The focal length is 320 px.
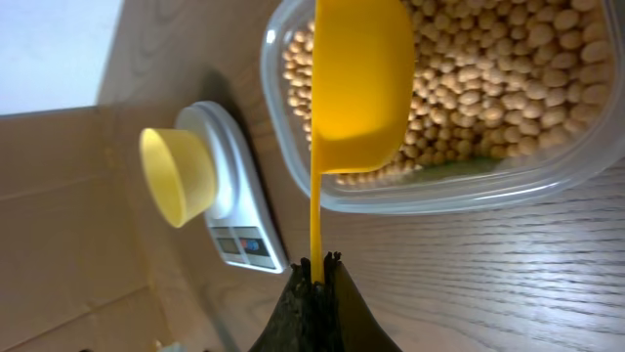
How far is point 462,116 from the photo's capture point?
146mm

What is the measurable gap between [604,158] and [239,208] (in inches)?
13.05

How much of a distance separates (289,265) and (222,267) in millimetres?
212

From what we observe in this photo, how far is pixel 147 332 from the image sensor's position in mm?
1018

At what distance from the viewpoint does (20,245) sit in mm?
852

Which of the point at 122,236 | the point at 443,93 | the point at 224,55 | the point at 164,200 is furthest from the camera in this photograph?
the point at 122,236

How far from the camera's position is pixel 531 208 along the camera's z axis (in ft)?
0.554

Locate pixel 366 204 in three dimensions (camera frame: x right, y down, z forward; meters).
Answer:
(0.028, 0.015, 0.158)

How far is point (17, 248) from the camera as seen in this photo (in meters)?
0.847

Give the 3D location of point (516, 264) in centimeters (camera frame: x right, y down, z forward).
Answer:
(12.0, 5.2, 18.3)

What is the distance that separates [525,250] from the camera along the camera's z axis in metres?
0.177

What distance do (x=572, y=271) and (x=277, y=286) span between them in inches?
12.29

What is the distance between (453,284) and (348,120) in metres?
0.177

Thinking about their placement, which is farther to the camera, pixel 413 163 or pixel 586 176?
pixel 413 163

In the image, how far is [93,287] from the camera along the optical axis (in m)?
0.941

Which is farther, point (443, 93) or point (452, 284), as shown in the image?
point (452, 284)

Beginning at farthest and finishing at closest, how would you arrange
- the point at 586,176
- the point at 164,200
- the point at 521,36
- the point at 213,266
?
the point at 213,266
the point at 164,200
the point at 521,36
the point at 586,176

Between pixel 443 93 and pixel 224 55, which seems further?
pixel 224 55

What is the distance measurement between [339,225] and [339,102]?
0.208 meters

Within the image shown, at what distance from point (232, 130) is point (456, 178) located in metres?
0.266

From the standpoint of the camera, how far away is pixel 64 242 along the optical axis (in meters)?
0.912

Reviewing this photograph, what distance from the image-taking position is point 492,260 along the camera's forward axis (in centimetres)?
19.2

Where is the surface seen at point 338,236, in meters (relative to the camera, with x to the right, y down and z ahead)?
(0.026, 0.057, 0.290)
